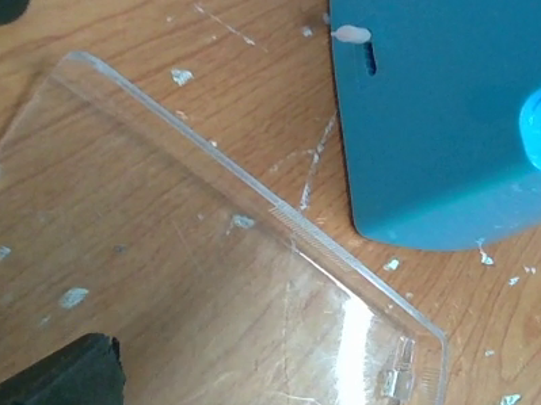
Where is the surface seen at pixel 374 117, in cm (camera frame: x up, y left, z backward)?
(2.7, -3.3, -16.6)

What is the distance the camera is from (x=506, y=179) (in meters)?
0.130

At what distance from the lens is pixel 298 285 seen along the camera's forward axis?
161 mm

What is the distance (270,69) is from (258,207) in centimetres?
4.7

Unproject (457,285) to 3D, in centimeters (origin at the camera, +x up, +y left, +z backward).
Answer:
(-3.1, -6.9, -19.2)

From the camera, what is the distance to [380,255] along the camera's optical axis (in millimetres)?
178

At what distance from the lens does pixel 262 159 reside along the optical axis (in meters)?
0.164

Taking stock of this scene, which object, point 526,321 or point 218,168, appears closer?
point 218,168

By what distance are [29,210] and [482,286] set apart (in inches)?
6.12

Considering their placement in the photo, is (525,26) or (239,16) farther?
(239,16)

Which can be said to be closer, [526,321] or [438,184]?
[438,184]

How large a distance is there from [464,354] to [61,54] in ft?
0.527

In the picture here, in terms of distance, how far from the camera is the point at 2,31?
137 millimetres

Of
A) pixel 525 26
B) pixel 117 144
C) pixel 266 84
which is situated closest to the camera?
pixel 525 26

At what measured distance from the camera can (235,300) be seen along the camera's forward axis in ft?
0.493

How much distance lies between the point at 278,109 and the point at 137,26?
49mm

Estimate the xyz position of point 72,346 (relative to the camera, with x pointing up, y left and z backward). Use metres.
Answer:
(-0.023, 0.031, -0.090)

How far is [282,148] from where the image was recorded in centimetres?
16.9

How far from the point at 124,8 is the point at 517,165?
0.116 metres

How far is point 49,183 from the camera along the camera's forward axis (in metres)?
0.135

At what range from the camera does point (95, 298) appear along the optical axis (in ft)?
0.440

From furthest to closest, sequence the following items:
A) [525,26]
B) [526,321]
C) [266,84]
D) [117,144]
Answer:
[526,321] → [266,84] → [117,144] → [525,26]
